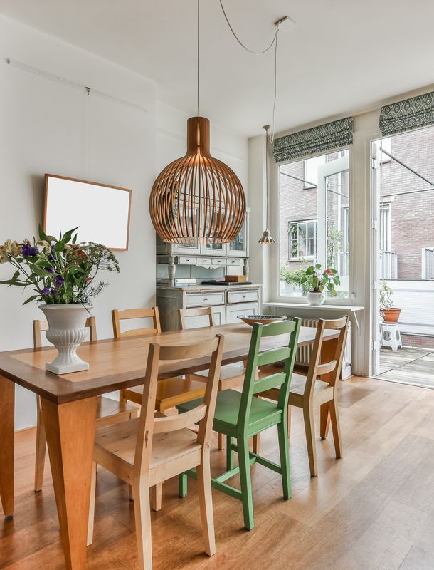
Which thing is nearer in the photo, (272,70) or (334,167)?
(272,70)

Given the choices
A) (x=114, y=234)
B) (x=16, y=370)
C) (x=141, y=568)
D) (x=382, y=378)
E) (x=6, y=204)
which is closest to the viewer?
(x=141, y=568)

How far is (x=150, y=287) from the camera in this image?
151 inches

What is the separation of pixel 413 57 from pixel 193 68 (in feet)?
6.36

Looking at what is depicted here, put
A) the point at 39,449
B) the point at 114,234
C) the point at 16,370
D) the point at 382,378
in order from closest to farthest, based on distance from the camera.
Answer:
1. the point at 16,370
2. the point at 39,449
3. the point at 114,234
4. the point at 382,378

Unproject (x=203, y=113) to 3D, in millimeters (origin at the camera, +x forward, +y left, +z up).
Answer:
(4500, 161, 1986)

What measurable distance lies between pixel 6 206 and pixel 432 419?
3.68 metres

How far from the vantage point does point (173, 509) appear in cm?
189

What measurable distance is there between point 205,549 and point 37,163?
2.83 metres

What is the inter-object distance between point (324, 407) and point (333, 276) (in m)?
2.32

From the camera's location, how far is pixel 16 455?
8.21 feet

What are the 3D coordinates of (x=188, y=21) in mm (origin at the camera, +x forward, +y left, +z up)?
(2896, 215, 1964)

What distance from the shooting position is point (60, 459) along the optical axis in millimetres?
1361

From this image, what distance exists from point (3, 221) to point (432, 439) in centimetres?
344

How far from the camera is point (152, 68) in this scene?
3.56 meters

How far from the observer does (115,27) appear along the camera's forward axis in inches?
117

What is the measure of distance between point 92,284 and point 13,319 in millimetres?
706

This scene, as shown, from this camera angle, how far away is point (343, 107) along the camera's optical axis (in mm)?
4379

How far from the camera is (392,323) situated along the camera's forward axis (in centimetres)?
624

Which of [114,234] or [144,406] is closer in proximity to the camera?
[144,406]

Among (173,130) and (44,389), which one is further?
(173,130)

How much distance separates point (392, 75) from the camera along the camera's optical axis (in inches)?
145

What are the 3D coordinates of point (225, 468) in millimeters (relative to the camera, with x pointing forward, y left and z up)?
(2270, -52, -1073)
